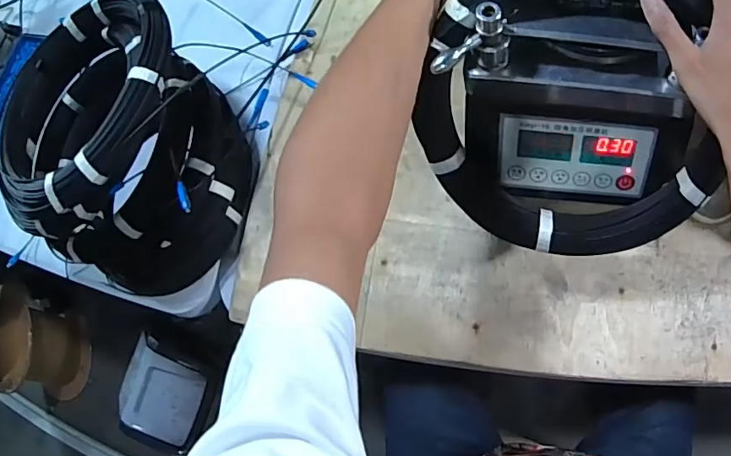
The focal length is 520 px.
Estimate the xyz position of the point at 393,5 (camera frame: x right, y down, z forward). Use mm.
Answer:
(16, -173, 382)

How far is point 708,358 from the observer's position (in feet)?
1.670

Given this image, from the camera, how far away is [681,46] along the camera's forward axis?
0.310 meters

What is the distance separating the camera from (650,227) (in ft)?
1.430

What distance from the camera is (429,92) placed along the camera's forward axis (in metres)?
0.449

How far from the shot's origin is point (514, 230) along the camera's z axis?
0.492m

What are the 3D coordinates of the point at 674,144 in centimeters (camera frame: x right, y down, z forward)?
(30.4, -8.1, 44.4)

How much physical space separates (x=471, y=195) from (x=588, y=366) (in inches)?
9.97

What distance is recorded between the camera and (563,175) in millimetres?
485

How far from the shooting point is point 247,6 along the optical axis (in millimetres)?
837

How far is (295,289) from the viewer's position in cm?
26.5

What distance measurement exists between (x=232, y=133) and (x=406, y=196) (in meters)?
0.250

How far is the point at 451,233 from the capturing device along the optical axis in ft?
2.053

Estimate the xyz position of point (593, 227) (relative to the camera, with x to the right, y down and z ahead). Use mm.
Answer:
(217, 2, 464)
